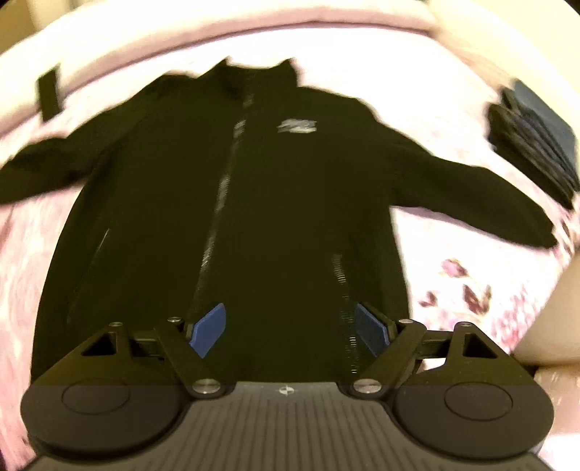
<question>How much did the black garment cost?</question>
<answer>I can't tell its price from the photo.</answer>
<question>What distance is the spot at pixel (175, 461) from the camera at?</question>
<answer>Roughly 33 millimetres.</answer>
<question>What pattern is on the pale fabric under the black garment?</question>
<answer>It has a pink and reddish floral pattern.</answer>
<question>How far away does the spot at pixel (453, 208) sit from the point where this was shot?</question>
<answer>Roughly 359 millimetres.</answer>
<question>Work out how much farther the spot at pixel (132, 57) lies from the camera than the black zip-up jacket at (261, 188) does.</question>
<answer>Roughly 125 millimetres.</answer>
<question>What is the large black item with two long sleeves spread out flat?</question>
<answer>A zip-up jacket</answer>
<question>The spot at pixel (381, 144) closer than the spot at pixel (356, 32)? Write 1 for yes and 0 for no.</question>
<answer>1</answer>
